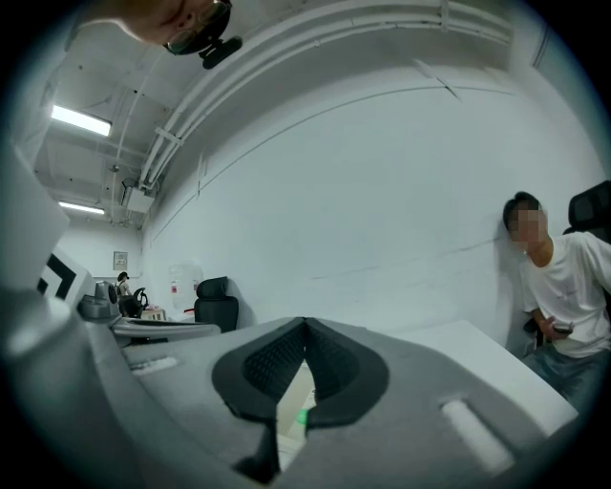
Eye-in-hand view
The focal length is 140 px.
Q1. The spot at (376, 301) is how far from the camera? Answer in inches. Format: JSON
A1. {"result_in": 23.7}

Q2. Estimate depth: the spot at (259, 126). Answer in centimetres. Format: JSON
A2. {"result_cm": 112.7}

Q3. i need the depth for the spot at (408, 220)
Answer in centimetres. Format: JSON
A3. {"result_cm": 58.5}

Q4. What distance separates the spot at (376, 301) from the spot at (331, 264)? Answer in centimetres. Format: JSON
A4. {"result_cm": 27.8}

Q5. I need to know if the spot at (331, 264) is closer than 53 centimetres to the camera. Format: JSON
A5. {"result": false}

